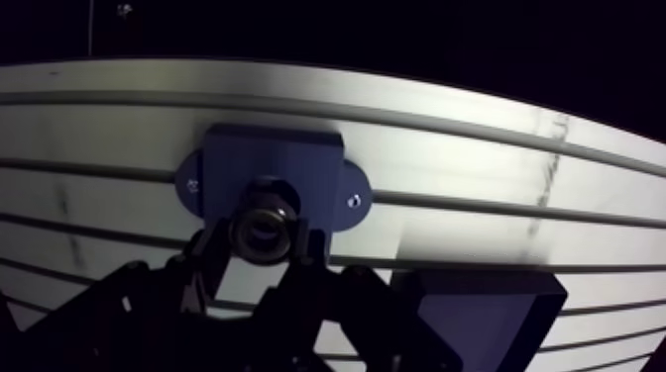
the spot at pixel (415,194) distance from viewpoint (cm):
24
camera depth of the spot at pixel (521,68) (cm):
82
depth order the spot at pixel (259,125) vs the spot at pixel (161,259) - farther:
spot at pixel (161,259)
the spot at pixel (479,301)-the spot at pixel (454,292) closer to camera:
spot at pixel (454,292)
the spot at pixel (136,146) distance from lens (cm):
22
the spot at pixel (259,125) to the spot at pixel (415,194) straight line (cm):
11
